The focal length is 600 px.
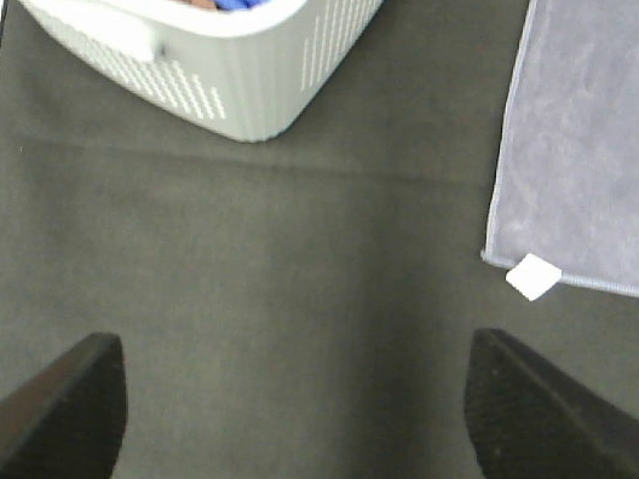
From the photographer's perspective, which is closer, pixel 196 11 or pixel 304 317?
pixel 196 11

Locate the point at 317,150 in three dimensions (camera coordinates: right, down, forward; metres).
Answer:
(-0.001, -0.069, 0.460)

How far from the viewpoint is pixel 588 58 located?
1.597 ft

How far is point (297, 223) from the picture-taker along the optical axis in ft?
1.468

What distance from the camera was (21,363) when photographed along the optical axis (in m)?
0.416

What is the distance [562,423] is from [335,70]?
1.381 ft

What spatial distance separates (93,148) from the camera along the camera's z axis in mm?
451

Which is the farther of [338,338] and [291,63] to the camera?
[338,338]

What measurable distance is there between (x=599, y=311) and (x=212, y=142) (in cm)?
31.1

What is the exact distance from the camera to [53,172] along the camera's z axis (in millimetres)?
446

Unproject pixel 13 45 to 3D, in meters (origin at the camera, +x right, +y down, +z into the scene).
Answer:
(-0.243, -0.154, 0.464)

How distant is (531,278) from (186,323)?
25.2cm

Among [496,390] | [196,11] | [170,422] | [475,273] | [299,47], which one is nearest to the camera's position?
[496,390]

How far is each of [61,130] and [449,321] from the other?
12.84 inches

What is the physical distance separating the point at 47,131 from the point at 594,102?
1.400 ft

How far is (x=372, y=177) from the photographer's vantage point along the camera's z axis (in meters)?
0.458

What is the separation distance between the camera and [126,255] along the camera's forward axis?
0.436 meters

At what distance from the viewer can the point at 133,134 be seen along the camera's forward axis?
45.5 cm

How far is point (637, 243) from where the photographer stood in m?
0.456

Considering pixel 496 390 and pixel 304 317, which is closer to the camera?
pixel 496 390

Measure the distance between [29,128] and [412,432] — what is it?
36.1cm

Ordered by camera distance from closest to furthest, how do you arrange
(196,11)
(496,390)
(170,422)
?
(496,390) → (196,11) → (170,422)

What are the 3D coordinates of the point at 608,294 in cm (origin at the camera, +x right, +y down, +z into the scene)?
(20.9, 3.9, 44.8)
